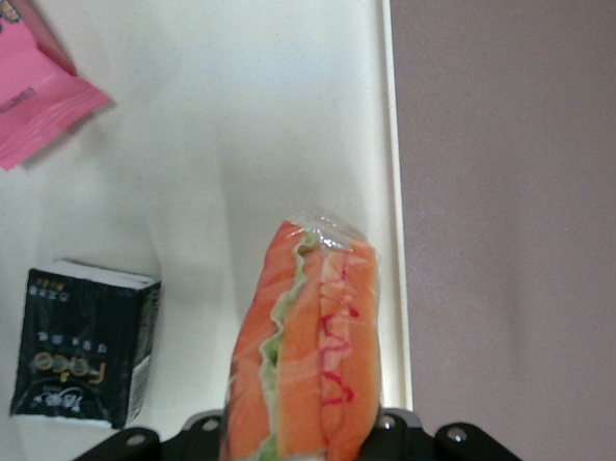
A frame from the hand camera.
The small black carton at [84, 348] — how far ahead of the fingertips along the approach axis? 1.0 in
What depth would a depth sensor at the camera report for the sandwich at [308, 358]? 4.4 in
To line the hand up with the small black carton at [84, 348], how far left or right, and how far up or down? left by 4.1 in, up by 0.2 in
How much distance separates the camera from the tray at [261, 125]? 7.7 in
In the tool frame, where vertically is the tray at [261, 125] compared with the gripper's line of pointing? up by 4.3 in
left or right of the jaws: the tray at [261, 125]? left
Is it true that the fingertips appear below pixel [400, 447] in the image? no
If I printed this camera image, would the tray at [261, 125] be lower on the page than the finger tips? no
